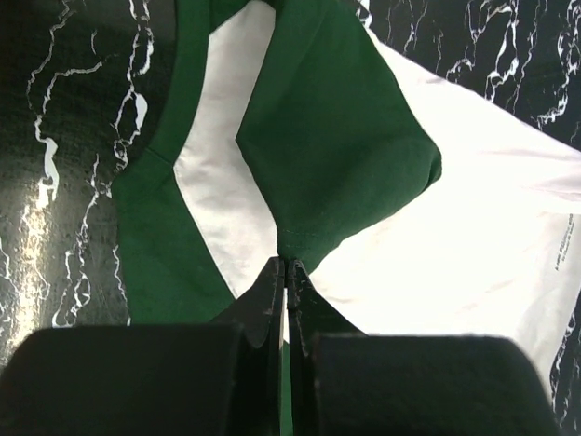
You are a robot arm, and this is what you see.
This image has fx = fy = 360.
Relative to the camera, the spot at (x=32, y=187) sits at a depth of 26.7 centimetres.
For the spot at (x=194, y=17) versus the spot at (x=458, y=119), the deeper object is the spot at (x=458, y=119).
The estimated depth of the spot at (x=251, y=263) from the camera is 33.1 centimetres.
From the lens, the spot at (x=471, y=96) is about 41.3 centimetres away.
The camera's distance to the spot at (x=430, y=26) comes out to 38.2 centimetres.
